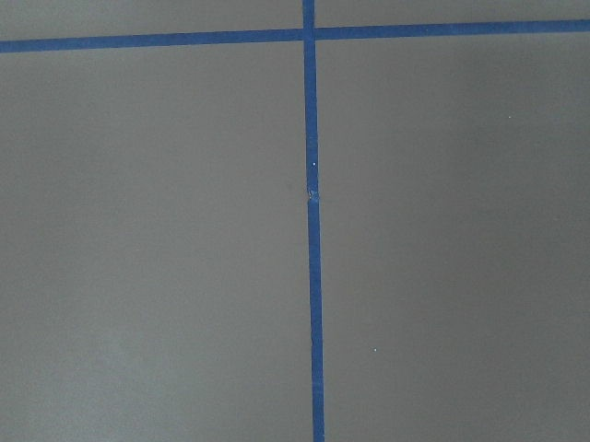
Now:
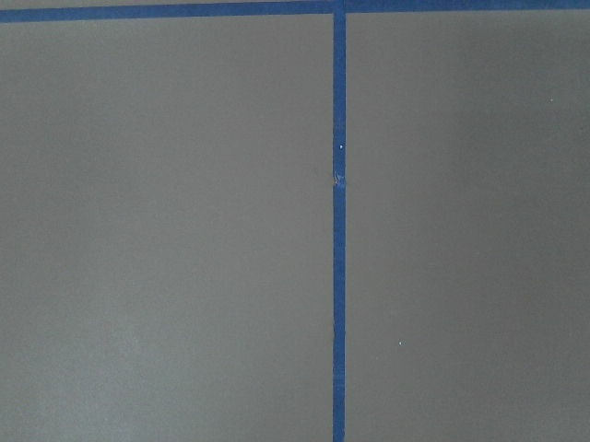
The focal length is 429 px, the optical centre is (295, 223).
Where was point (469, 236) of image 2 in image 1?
[437, 245]
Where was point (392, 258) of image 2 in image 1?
[365, 268]
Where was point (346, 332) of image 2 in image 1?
[323, 340]
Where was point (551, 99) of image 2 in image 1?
[509, 116]
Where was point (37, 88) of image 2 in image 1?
[26, 114]
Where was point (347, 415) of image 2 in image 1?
[326, 421]
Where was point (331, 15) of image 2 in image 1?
[301, 42]
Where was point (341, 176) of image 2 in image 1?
[314, 191]
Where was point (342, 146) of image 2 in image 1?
[315, 164]
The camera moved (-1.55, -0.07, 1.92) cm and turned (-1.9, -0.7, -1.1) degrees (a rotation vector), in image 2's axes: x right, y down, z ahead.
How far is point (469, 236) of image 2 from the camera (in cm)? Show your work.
Match in image 1: (437, 245)
Lens distortion: small
With the camera's turn undone = (437, 245) rotated by (1.9, 0.7, 1.1) degrees = (442, 234)
Parallax in x = 442 - 469 = -27 px
Pixels from centre = 442 - 295 = 147 px
Depth = (focal length × move right - pixels from centre × move ahead) / parallax = (429 × (-1.55) - 147 × 1.92) / (-27) = (-664.95 - 282.24) / (-27) = -947.19 / (-27) = 35.1 cm
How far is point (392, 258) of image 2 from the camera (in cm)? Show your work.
Match in image 1: (365, 268)
Lens distortion: small
With the camera's turn undone = (365, 268) rotated by (1.9, 0.7, 1.1) degrees = (369, 255)
Parallax in x = 369 - 392 = -23 px
Pixels from centre = 369 - 295 = 74 px
Depth = (focal length × move right - pixels from centre × move ahead) / parallax = (429 × (-1.55) - 74 × 1.92) / (-23) = (-664.95 - 142.08) / (-23) = -807.03 / (-23) = 35.1 cm
